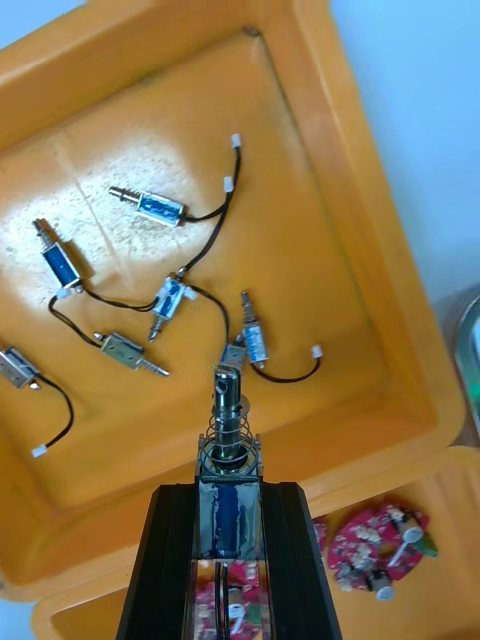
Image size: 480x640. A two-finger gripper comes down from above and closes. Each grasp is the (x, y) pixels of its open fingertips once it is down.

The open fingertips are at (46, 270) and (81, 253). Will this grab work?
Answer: Yes

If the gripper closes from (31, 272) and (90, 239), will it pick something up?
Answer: Yes

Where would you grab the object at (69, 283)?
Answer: [[37, 265], [79, 241]]

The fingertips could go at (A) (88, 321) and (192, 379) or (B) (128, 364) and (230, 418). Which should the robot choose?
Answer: A

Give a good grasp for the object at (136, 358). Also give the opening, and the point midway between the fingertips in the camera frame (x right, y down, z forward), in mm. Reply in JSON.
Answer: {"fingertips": [[127, 373], [150, 336]], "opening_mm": 36, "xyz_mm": [-69, 34, 296]}

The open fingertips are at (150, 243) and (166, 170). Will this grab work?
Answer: Yes

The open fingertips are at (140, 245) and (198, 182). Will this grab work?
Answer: Yes

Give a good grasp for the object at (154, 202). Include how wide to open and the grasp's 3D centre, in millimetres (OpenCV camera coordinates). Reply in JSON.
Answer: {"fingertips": [[153, 231], [164, 183]], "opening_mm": 33, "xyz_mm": [-50, -71, 272]}

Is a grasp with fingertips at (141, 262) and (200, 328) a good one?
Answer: Yes

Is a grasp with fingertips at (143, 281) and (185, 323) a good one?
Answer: Yes

